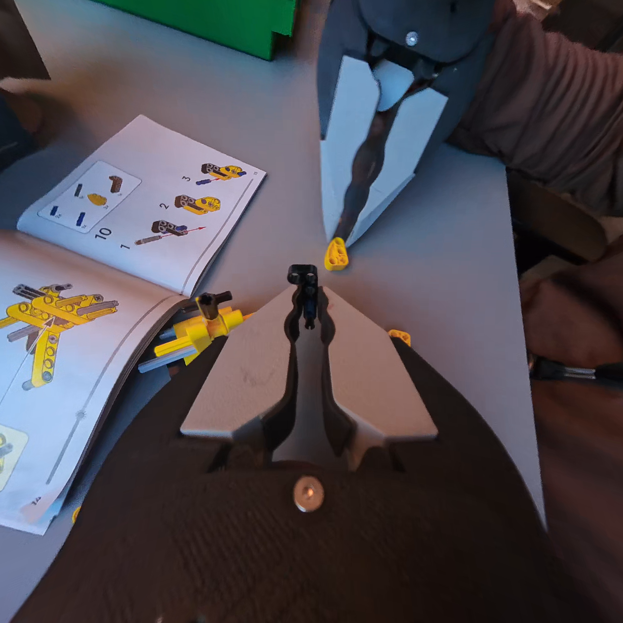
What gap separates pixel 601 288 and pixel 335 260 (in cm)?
22.4

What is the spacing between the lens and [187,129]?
0.206 metres

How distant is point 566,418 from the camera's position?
18.2cm

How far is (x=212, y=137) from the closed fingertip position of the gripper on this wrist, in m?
0.158

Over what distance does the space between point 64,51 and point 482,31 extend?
297mm

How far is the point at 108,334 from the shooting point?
4.61 inches

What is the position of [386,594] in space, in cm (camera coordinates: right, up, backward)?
(1.1, -4.2, -3.9)

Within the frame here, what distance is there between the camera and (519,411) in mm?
184

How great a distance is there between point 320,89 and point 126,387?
19.3 centimetres

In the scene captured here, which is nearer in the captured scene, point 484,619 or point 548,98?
point 484,619

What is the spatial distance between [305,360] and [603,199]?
372mm

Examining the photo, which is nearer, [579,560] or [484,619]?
[484,619]

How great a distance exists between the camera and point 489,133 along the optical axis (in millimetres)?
262

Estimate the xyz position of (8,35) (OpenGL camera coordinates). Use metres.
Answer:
(-0.180, 0.165, -0.156)

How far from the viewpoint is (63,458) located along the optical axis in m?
0.106

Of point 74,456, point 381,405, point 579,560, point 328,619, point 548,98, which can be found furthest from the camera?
point 548,98

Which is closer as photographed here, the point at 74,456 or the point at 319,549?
the point at 319,549

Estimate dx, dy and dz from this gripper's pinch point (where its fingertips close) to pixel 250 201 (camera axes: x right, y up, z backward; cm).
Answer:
(-4.5, 6.8, -4.4)

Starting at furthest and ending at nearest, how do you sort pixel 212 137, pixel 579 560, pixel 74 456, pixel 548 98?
pixel 548 98, pixel 212 137, pixel 579 560, pixel 74 456

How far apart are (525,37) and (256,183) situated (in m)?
0.246

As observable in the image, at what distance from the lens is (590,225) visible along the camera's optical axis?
374 millimetres

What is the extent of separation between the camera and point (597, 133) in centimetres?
24.4

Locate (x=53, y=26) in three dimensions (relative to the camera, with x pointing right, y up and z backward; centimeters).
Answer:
(-20.9, 23.1, -21.2)

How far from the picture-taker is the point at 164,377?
0.456 feet

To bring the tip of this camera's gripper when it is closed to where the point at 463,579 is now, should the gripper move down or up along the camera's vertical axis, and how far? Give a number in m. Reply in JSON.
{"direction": "down", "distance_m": 0.056}

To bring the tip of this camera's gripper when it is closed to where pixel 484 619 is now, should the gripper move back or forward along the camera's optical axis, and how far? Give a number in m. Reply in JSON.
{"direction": "back", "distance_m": 0.115}

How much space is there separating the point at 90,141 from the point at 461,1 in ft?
0.775
